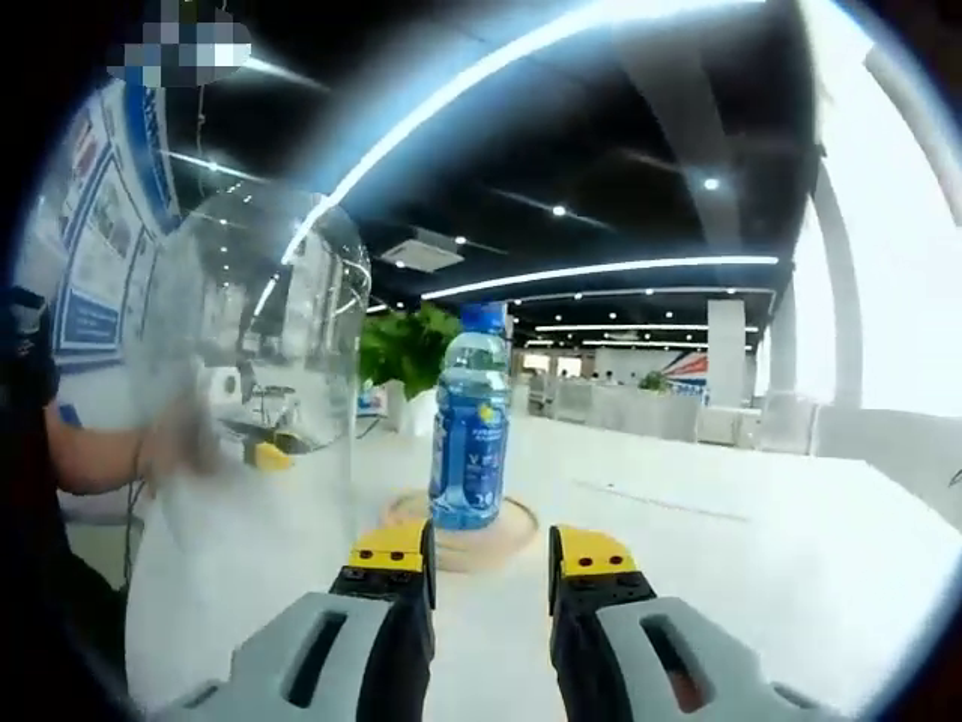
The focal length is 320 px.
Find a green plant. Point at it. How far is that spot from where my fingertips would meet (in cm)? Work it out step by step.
Where the fingertips would meet: at (519, 498), depth ≈ 12.8 cm
Green plant: at (402, 345), depth ≈ 66.1 cm
Forward = object depth − fingertip depth = 66.1 − 12.8 = 53.3 cm
Right of the fingertips ≈ -20.6 cm
Down from the fingertips ≈ -10.6 cm
Straight-line distance = √(forward² + right² + down²) = √(53.3² + (-20.6)² + (-10.6)²) = 58.1 cm
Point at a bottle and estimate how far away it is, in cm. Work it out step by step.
Position in the image: (466, 488)
Opposite edges: (438, 413), (507, 419)
Span in pixels = √((507 − 438)² + (419 − 413)²) = 69 px
Actual span ≈ 6.1 cm
Distance from the camera = focal length × actual span ÷ span in pixels = 320 × 6.1 ÷ 69 = 28.3 cm
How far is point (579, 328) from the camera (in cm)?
495.3
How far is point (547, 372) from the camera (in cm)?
491.6
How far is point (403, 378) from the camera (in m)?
0.672
